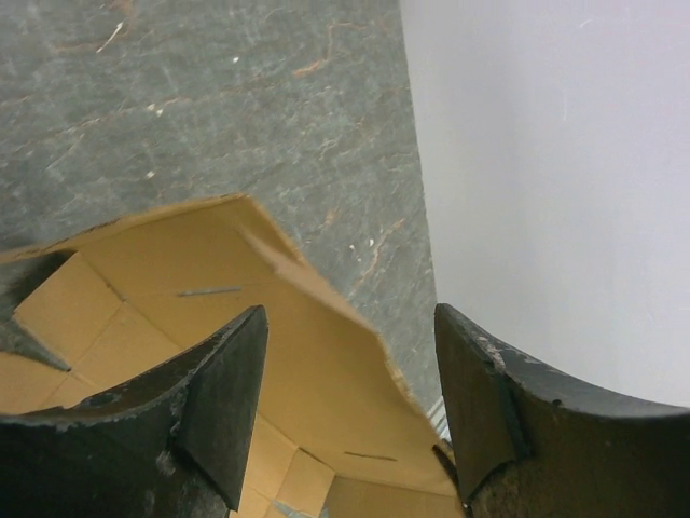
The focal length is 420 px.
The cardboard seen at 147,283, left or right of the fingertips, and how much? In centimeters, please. Left 13.4 centimeters.
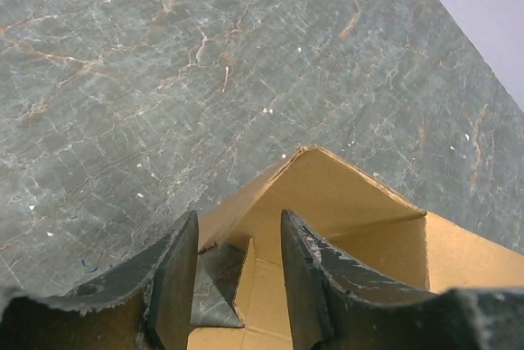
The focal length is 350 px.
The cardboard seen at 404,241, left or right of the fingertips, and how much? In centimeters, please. Right 7.9 centimeters.
